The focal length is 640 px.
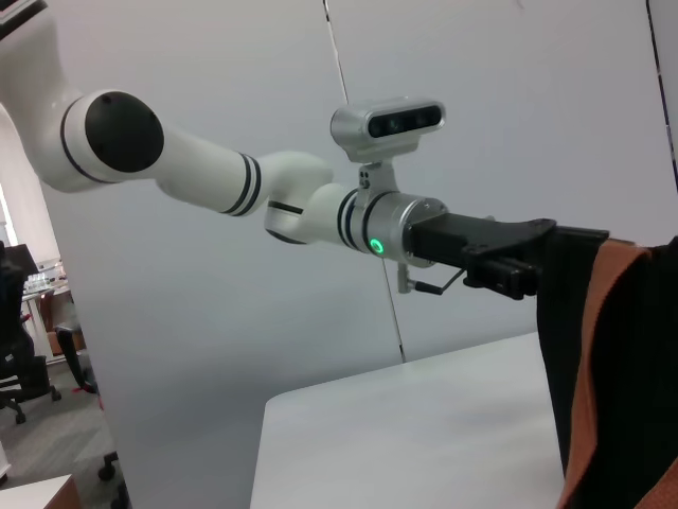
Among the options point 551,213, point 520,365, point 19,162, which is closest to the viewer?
point 520,365

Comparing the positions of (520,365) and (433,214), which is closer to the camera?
(433,214)

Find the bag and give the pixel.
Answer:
[608, 361]

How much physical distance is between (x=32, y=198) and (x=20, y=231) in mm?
245

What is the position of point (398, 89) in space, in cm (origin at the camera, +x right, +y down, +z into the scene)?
(7.0, -21.9, 85.0)

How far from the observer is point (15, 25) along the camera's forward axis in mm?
433

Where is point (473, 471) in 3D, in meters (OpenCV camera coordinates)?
(0.107, 0.181, 0.543)

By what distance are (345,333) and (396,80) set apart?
1.141 feet

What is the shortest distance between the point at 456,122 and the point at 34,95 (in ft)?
1.812

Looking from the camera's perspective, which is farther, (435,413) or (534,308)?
(534,308)

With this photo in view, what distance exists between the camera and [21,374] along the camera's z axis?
353.7 cm

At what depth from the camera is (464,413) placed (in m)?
0.664

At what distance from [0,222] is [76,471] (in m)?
2.486

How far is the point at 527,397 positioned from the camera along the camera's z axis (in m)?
0.669

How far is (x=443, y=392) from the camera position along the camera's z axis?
0.731 meters

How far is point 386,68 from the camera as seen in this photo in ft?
2.772

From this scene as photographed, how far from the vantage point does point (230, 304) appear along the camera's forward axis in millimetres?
865

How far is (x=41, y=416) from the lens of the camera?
3.540 meters
